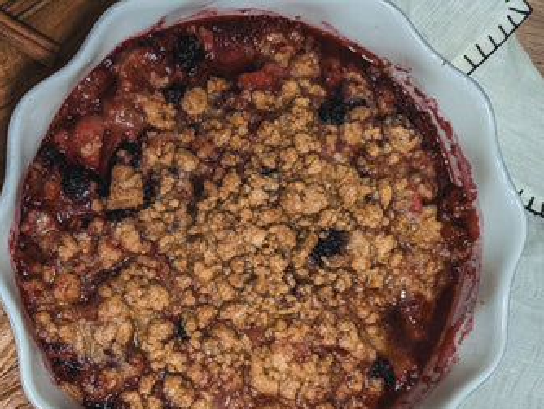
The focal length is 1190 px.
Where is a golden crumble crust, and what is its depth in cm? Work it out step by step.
Pixel: (240, 251)
Edges: (51, 359), (432, 144)
Size in the image = sqrt((432 - 51)^2 + (359 - 144)^2) = 437 px
True size ≈ 21.0 cm
Distance = focal length * true size / size in the image = 1190 * 21.0 / 437 = 57.2 cm
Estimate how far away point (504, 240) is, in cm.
56.4
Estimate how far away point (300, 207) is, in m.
0.567
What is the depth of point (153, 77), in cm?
57.3
